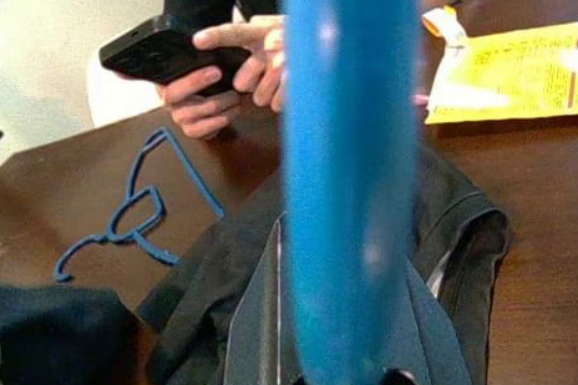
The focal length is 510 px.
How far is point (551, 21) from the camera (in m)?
0.432
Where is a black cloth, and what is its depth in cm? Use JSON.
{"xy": [61, 334], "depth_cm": 31.5}
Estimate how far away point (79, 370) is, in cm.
32.2
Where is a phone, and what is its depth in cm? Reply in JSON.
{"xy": [157, 54], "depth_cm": 41.2}
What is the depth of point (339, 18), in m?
0.046
